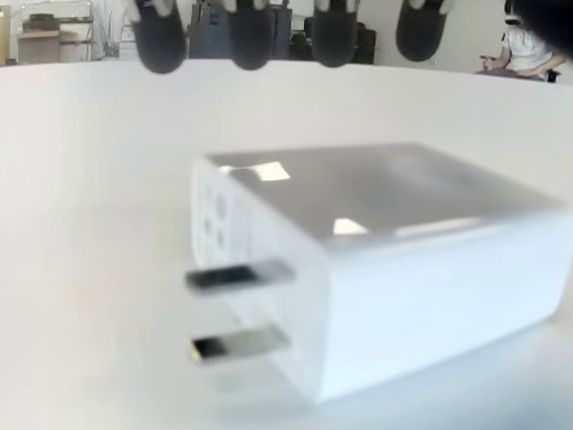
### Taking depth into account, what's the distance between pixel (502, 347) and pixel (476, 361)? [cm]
0.9 cm

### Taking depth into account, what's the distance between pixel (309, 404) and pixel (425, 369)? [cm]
2.6 cm

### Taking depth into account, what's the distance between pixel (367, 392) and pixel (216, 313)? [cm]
4.1 cm

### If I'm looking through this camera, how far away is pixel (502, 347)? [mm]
112 mm

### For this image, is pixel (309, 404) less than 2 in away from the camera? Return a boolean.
false

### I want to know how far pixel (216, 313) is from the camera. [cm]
12.2 cm

